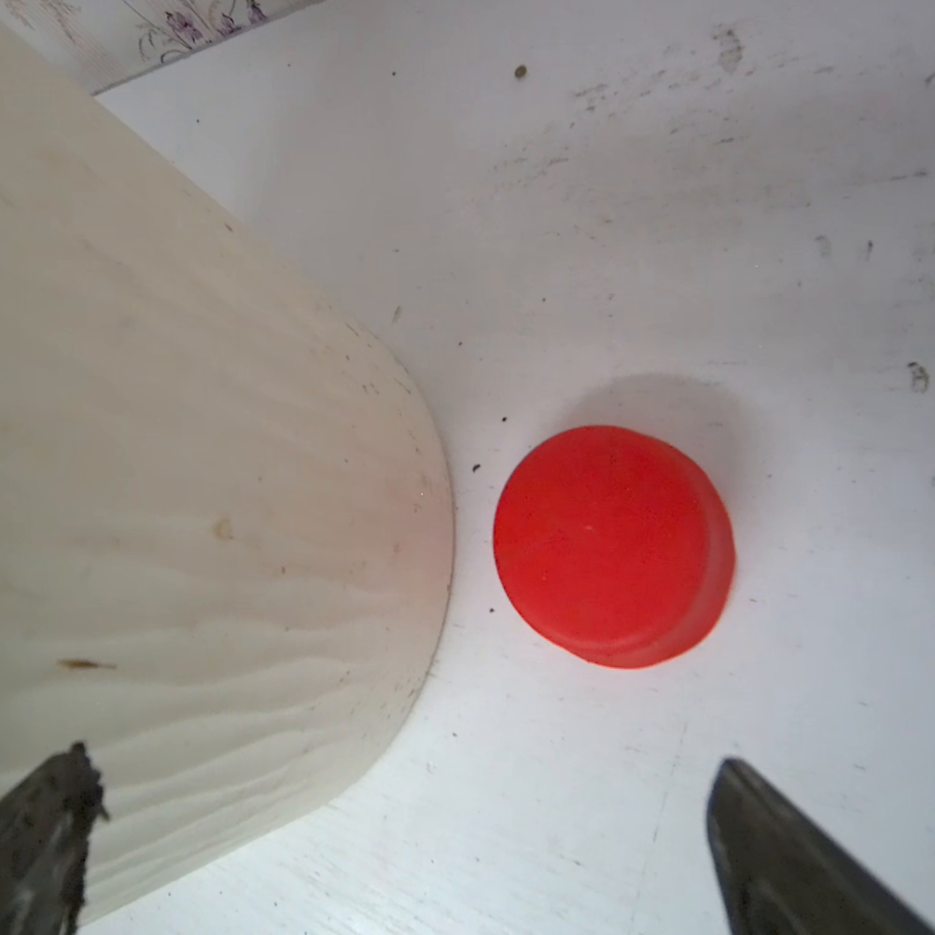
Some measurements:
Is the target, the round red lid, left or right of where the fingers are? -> right
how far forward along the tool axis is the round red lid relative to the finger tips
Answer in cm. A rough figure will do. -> 9
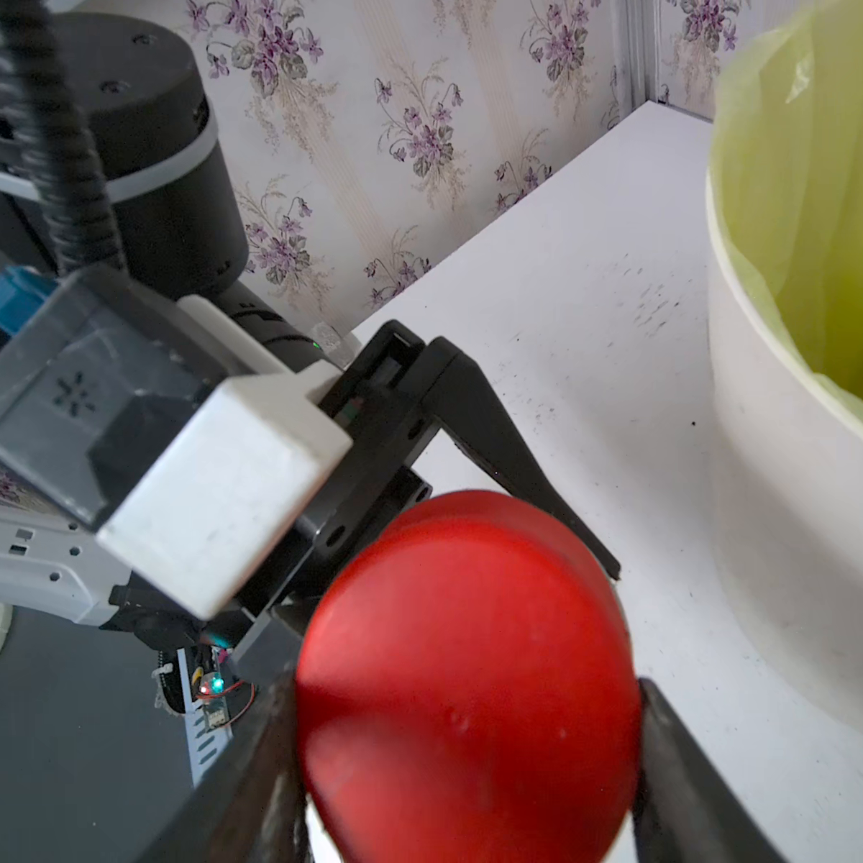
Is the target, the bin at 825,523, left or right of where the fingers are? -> right
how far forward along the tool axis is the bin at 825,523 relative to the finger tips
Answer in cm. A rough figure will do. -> 5
